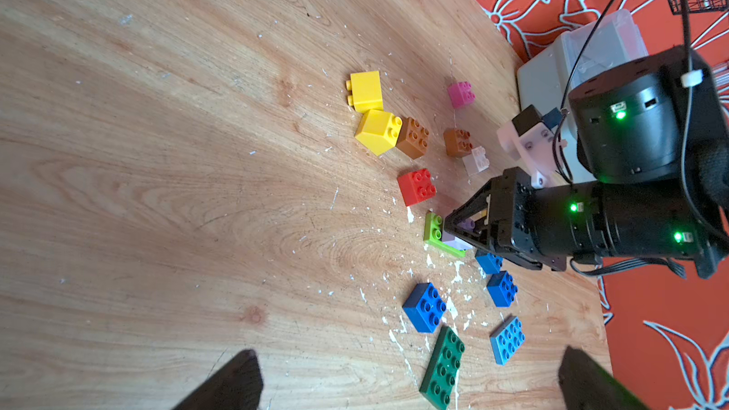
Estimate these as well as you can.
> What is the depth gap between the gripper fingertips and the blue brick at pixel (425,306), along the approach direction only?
About 6.3 inches.
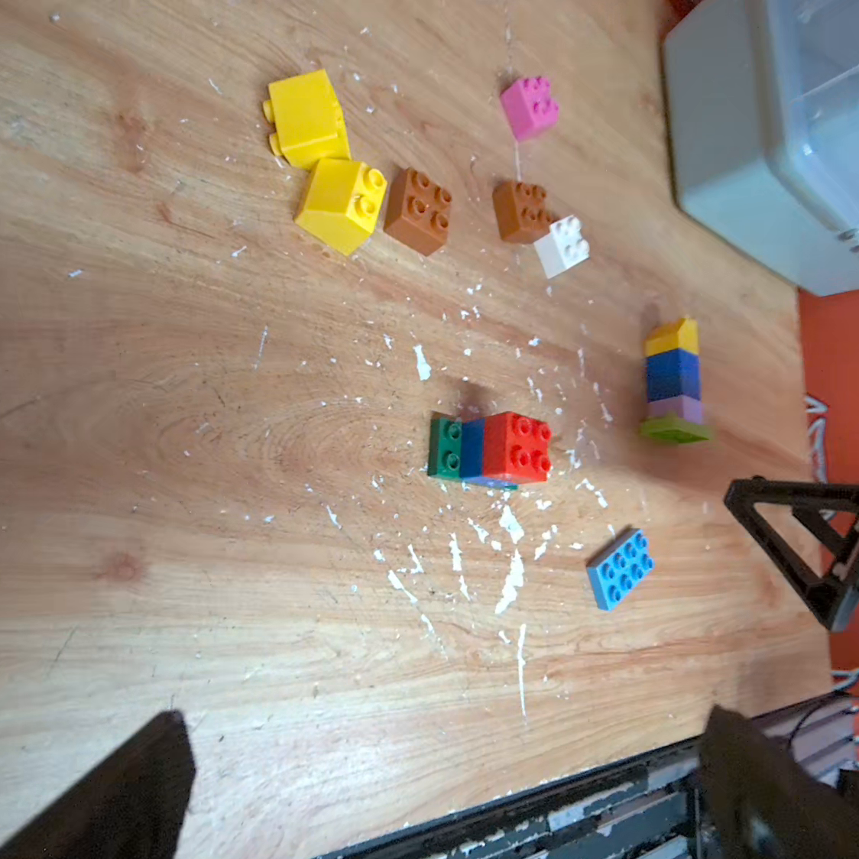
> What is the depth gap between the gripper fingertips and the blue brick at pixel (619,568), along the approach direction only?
About 9.1 inches.
